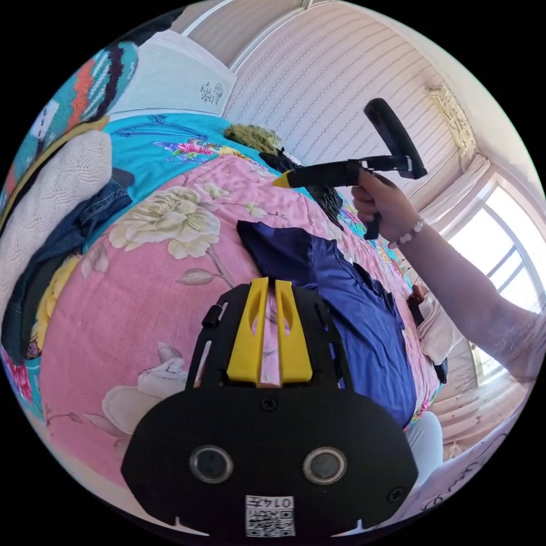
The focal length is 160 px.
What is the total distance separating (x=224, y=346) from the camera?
0.231 ft

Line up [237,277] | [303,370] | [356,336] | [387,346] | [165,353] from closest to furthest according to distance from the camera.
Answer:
[303,370]
[165,353]
[237,277]
[356,336]
[387,346]

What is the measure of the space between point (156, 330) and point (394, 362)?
0.572m

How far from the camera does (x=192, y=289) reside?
17.4 centimetres

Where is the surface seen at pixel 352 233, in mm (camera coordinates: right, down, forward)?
(421, -245, 793)

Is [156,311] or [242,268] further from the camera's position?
[242,268]

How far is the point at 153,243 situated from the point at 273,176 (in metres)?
0.623

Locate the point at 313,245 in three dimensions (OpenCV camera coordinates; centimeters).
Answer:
(9.9, -8.6, 41.2)

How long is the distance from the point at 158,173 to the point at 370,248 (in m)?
1.140

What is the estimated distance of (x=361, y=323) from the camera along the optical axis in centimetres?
35.3

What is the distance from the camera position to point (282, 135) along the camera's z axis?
1379mm

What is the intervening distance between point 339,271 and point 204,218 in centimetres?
36.5

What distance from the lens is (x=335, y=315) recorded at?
30.5cm

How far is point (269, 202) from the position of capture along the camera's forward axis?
427 millimetres

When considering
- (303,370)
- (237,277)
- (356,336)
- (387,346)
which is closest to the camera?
(303,370)

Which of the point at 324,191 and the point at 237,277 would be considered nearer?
the point at 237,277

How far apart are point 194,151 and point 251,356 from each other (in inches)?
26.94

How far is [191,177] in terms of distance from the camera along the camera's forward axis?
0.321 m

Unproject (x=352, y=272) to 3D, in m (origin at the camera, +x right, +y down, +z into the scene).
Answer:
(0.261, -0.020, 0.504)

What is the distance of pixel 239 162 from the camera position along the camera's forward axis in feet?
1.691

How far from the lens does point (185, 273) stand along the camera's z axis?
17.9 cm

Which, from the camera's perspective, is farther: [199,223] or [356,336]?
[356,336]

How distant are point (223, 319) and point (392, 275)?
1.179 metres
